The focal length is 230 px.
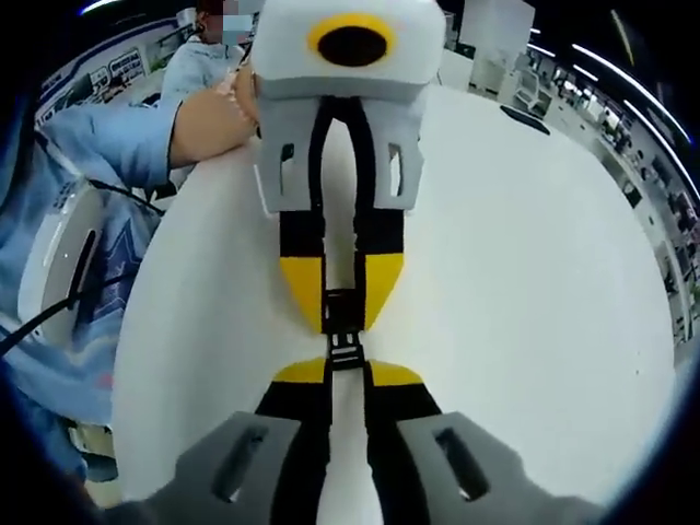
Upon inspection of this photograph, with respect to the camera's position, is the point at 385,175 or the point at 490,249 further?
the point at 490,249

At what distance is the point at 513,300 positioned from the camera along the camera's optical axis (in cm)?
14.5

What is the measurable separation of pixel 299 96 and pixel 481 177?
22.1cm

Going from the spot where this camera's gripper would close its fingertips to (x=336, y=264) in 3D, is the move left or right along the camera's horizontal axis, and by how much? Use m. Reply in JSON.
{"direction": "left", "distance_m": 0.020}

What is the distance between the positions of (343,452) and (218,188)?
24.7cm

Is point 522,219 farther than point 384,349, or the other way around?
point 522,219

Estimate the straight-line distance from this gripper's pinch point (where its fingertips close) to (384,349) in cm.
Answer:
1.1

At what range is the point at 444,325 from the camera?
13.8cm

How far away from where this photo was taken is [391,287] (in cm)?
11.8

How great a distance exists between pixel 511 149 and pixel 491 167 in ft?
0.35

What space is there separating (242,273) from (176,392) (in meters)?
0.10

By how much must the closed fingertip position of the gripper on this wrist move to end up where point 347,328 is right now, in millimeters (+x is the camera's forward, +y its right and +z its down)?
(4, -12, -16)

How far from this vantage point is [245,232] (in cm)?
17.3

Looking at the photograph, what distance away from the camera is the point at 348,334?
0.13 meters

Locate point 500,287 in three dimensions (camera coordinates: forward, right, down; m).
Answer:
(0.151, 0.117, 0.020)

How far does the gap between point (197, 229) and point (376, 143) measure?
171 millimetres

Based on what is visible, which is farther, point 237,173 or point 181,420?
point 237,173

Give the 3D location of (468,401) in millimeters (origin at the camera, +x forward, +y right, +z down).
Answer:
(111, 75, 87)

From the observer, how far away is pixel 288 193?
101 millimetres

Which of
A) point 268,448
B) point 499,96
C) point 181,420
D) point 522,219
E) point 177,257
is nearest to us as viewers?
point 268,448

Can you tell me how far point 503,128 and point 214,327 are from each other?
20.48 inches

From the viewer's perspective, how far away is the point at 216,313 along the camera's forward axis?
0.14 meters

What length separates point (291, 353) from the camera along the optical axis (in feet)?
0.42

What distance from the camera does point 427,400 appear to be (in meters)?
0.06

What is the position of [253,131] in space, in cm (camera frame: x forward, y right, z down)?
(21.7, -10.7, -14.7)

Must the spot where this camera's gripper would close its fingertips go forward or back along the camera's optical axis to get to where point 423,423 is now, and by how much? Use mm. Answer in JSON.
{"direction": "back", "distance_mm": 77}

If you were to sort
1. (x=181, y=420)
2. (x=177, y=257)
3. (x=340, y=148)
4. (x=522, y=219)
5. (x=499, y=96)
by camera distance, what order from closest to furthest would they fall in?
(x=181, y=420) → (x=177, y=257) → (x=522, y=219) → (x=340, y=148) → (x=499, y=96)
